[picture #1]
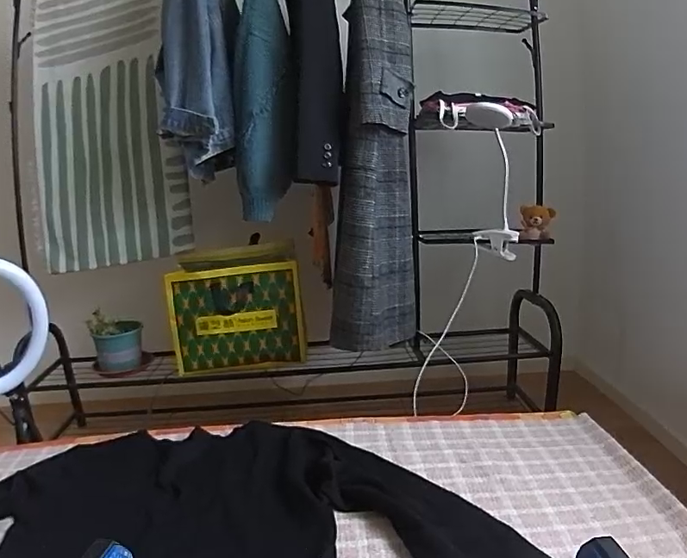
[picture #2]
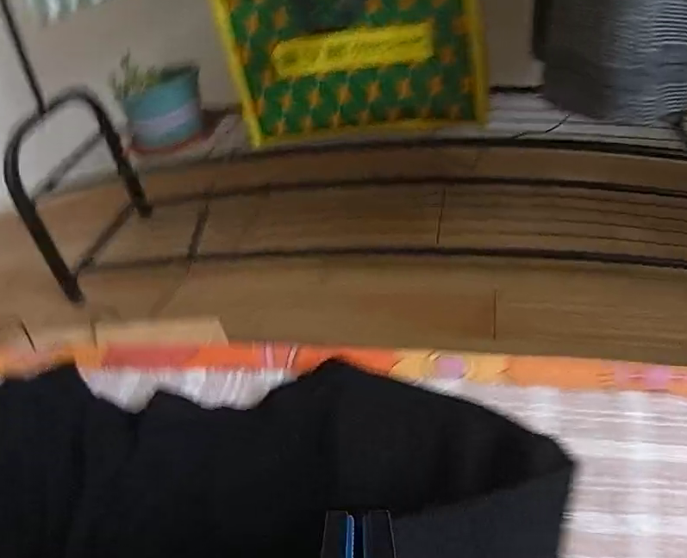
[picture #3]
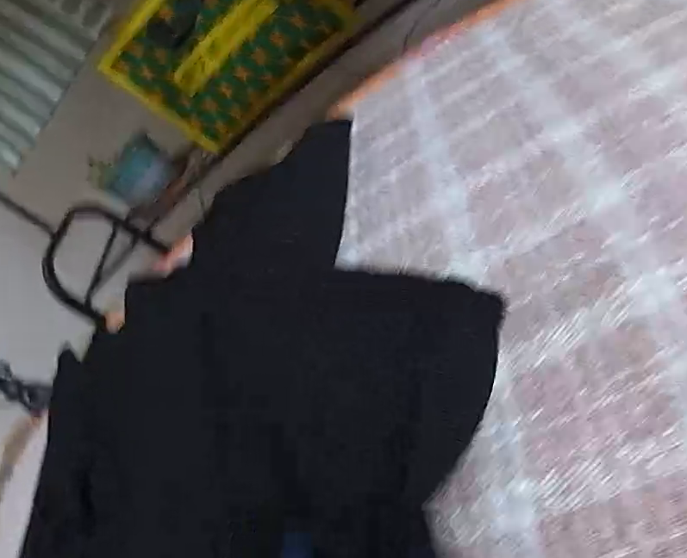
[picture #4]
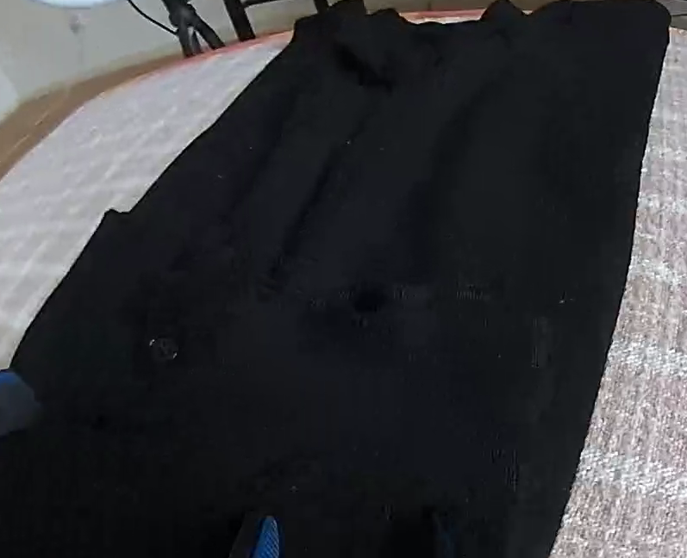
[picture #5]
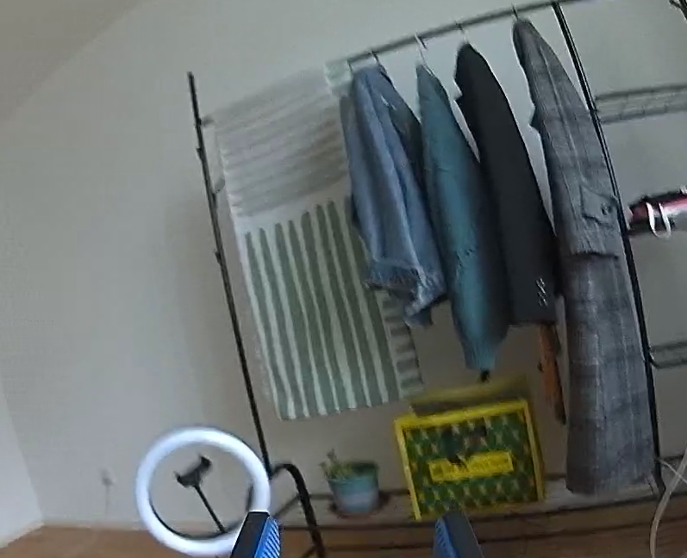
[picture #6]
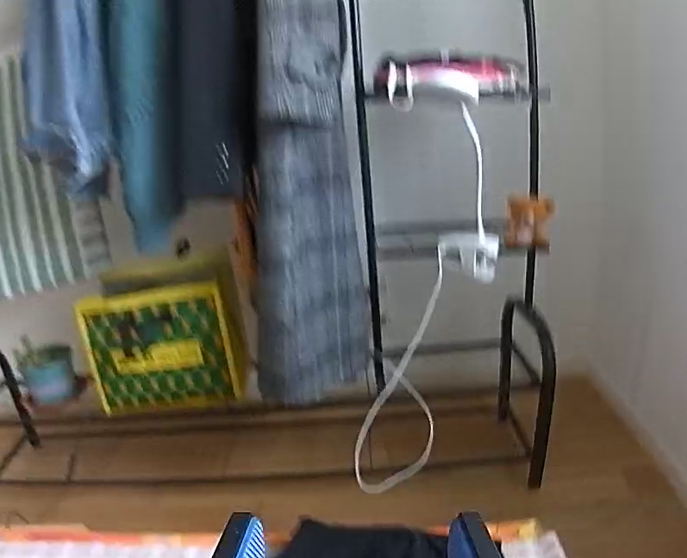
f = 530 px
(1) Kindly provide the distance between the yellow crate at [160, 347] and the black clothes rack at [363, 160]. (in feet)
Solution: 1.8 ft
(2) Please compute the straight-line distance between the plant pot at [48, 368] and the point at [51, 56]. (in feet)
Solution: 2.4 ft
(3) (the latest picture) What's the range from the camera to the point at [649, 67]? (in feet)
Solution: 3.5 ft
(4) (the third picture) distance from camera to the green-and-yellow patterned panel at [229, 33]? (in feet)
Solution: 2.4 ft
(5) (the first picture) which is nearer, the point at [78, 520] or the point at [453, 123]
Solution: the point at [78, 520]
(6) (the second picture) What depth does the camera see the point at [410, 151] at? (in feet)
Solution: 3.6 ft
